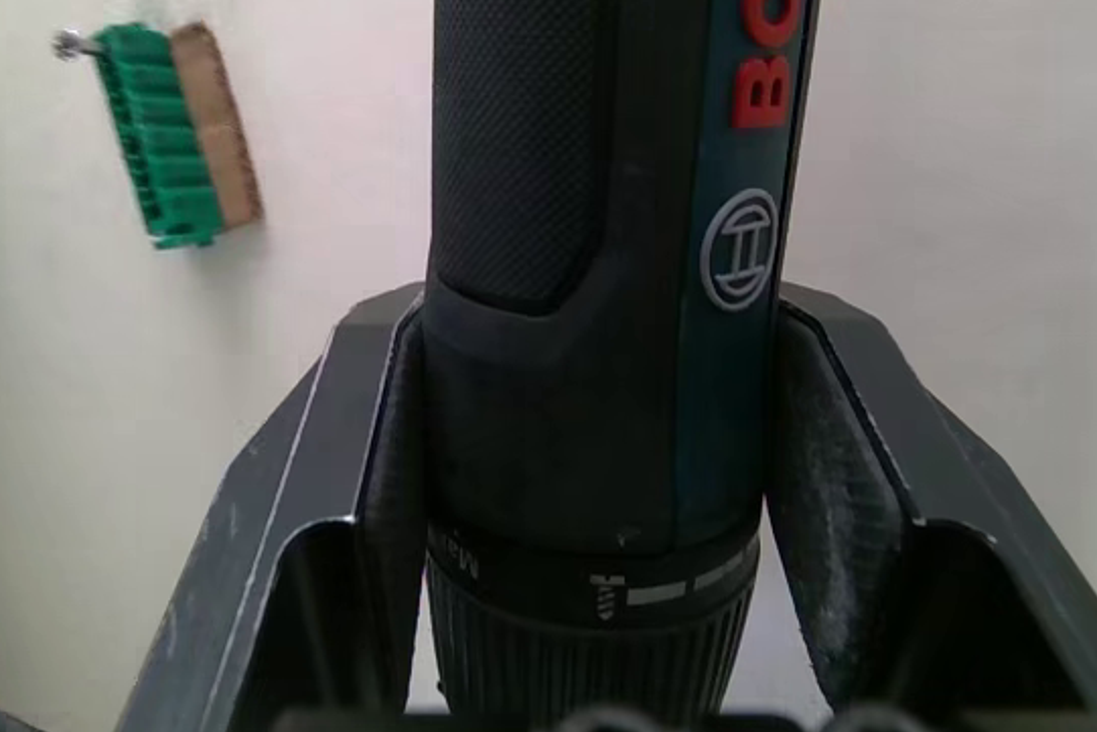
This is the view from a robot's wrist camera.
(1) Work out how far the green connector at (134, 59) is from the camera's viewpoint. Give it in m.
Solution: Roughly 0.161m.
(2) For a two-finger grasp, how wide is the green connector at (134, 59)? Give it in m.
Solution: Somewhere near 0.014m.
